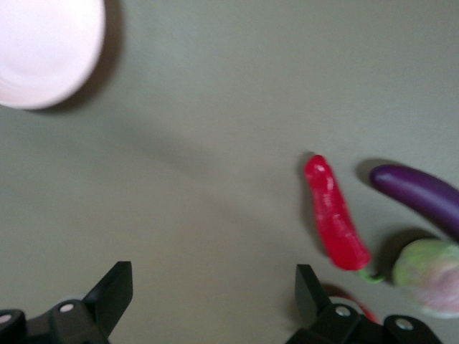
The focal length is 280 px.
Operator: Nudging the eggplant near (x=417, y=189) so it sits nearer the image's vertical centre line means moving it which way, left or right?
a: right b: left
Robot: b
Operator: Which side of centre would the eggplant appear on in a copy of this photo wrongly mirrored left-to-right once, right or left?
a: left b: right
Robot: a
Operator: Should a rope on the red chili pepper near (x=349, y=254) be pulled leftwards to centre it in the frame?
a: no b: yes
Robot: b
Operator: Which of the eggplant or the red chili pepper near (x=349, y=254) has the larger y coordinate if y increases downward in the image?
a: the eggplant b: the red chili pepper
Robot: b
